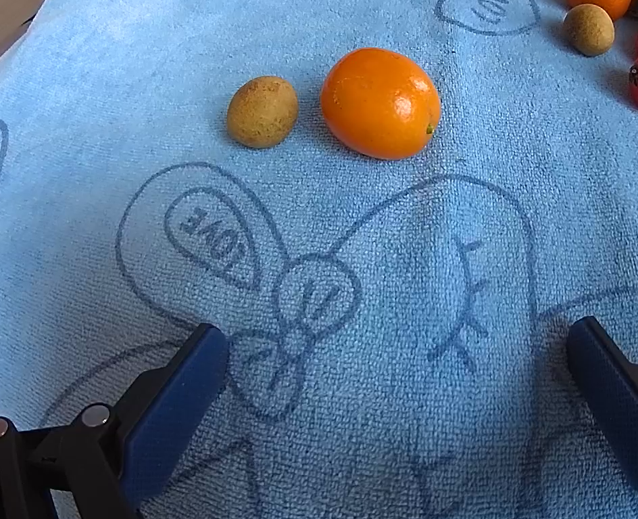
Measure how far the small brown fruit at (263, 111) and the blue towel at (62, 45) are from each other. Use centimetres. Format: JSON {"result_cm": 15.3}
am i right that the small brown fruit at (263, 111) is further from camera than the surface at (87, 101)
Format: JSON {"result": false}
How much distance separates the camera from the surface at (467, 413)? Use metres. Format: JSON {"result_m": 0.095}
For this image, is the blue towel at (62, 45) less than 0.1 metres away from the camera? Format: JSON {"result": false}
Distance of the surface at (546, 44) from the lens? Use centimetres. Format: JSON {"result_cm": 15.5}
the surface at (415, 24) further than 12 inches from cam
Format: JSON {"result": false}
